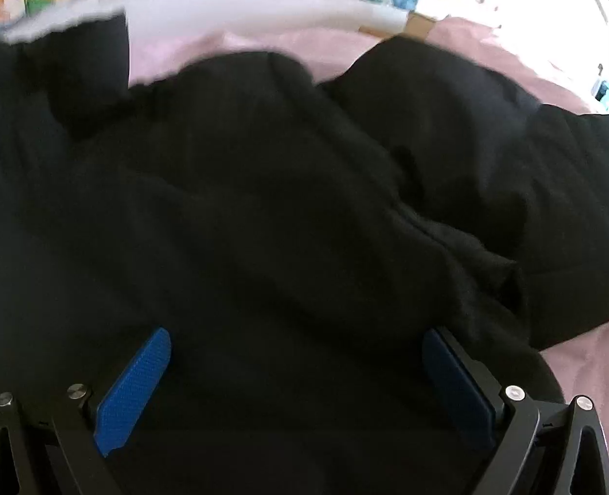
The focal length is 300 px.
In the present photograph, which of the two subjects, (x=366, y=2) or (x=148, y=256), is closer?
(x=148, y=256)

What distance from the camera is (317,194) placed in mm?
111

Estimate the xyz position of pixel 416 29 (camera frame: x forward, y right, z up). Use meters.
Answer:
(0.343, 0.176, 0.331)

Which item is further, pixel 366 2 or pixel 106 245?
pixel 366 2

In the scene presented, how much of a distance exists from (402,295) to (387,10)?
0.473 metres

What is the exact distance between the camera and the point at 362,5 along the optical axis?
0.333 meters

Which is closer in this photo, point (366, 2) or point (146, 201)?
point (146, 201)

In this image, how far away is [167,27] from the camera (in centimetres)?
26.6

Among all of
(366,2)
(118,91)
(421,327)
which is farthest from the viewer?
(366,2)

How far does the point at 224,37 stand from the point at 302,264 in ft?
0.910

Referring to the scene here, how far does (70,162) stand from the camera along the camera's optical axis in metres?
0.125

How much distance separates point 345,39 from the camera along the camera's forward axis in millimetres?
256

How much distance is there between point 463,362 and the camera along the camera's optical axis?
0.077 metres

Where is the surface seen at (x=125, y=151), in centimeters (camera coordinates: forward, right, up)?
(12.8, -9.2, 4.9)

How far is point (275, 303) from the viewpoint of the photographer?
102 mm

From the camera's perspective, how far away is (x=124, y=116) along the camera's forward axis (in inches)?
5.69

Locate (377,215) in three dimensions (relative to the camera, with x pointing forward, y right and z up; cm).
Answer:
(10.4, 2.6, 1.1)

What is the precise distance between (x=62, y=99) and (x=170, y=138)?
96mm

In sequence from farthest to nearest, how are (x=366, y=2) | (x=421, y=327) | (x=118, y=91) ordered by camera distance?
(x=366, y=2) > (x=118, y=91) > (x=421, y=327)

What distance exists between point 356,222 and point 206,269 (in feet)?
0.188

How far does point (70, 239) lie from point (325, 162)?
11.8cm

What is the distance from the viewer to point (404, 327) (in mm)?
97

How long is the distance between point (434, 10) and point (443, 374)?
0.568 meters
